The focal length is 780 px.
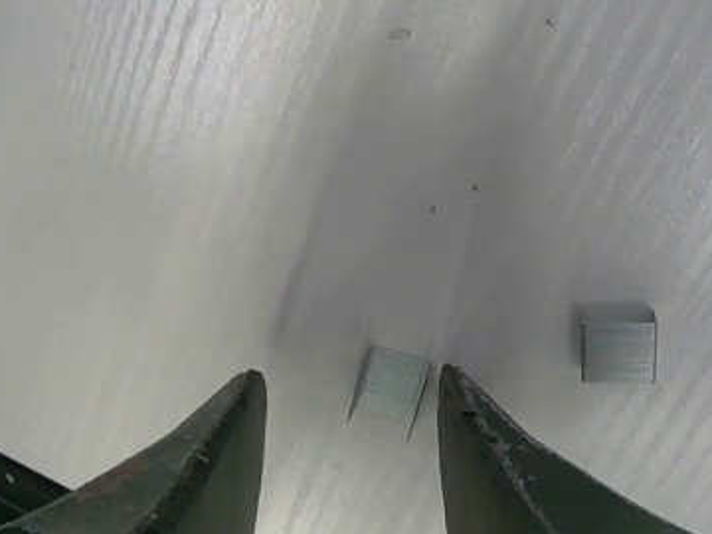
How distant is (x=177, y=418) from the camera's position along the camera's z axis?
0.168 metres

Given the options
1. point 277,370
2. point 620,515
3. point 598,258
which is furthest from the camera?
point 277,370

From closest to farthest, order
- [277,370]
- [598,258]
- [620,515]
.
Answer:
[620,515] < [598,258] < [277,370]

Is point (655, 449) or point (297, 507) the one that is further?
point (297, 507)

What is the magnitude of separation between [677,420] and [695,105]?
57 mm

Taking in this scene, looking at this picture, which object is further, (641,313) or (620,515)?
(641,313)

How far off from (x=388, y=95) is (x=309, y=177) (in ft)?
0.069

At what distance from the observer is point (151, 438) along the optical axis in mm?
172

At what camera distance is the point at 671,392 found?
0.139m

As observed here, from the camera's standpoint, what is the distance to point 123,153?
150 mm

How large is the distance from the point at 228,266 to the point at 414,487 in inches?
2.33

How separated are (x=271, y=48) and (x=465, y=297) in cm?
5.6

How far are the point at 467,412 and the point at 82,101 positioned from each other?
9.3 cm

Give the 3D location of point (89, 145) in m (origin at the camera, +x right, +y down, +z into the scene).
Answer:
(-0.051, -0.023, 0.151)

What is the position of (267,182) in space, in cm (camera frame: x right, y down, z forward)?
(-1.6, -1.6, 14.4)

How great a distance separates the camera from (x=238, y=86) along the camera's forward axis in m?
0.139

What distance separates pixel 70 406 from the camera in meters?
0.174

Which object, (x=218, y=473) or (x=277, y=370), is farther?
(x=277, y=370)

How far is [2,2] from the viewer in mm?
145

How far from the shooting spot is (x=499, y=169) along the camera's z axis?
0.133m

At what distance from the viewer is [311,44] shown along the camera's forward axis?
13.4 cm

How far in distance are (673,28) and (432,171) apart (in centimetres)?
4.5

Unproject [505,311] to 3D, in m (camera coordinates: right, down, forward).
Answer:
(0.027, 0.008, 0.142)
